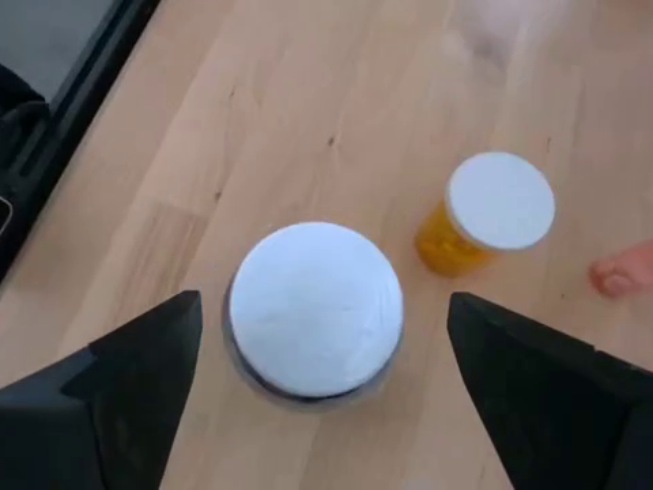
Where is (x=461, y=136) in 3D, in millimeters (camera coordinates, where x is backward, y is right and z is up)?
(-275, 81, 65)

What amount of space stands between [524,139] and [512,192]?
10.4 centimetres

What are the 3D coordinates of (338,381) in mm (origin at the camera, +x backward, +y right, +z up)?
(-110, 3, -34)

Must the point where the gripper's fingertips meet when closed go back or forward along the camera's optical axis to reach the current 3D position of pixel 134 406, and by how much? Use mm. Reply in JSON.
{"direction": "back", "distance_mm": 43}

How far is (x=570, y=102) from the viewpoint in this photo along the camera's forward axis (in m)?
0.29

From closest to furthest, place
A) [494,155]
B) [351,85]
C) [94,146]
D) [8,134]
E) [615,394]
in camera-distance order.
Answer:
[615,394]
[494,155]
[8,134]
[94,146]
[351,85]

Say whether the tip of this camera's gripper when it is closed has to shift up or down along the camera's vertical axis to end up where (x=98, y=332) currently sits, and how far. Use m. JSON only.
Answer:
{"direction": "down", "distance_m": 0.027}

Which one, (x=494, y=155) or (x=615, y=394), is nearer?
(x=615, y=394)

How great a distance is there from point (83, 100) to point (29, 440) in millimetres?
270

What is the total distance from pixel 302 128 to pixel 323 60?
2.05 inches

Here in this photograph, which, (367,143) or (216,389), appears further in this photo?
(367,143)

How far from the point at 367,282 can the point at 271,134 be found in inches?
6.65

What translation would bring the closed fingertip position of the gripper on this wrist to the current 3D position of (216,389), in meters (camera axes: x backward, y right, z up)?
(-0.109, -0.056, -0.054)

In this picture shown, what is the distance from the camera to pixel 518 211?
190 millimetres

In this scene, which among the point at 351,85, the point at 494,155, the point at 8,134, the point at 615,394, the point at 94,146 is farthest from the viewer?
the point at 351,85

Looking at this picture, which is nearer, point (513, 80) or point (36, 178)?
point (36, 178)

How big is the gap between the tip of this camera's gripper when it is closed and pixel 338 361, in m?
0.01

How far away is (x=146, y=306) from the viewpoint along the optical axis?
0.746ft

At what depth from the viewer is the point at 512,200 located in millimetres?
191

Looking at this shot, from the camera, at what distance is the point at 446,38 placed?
298 millimetres

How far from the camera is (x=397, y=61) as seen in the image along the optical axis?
28.9 centimetres

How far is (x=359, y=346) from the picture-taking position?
0.11 m

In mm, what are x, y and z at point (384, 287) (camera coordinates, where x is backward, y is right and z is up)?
(-122, 15, -12)

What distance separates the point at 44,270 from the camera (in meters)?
0.23

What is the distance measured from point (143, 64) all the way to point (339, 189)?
0.494 feet

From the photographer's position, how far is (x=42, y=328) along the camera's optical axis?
0.22 m
